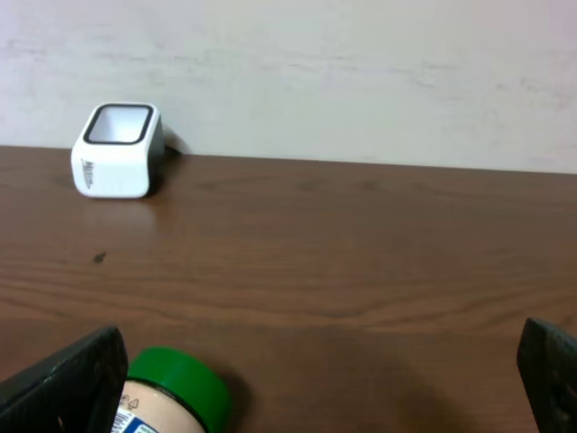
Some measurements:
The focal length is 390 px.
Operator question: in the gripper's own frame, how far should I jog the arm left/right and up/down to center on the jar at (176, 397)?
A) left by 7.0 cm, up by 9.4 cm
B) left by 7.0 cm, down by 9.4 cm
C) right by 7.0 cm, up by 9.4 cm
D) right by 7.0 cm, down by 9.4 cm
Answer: B) left by 7.0 cm, down by 9.4 cm
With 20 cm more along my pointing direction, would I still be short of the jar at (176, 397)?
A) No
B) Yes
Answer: A) No
